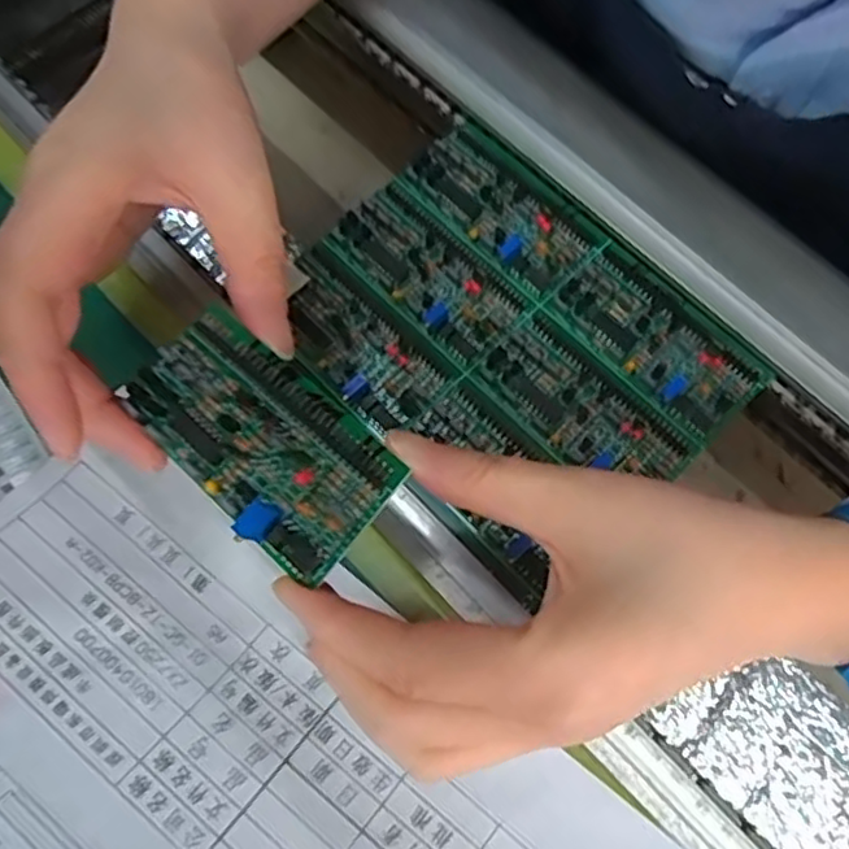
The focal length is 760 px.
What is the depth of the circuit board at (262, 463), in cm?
20.9
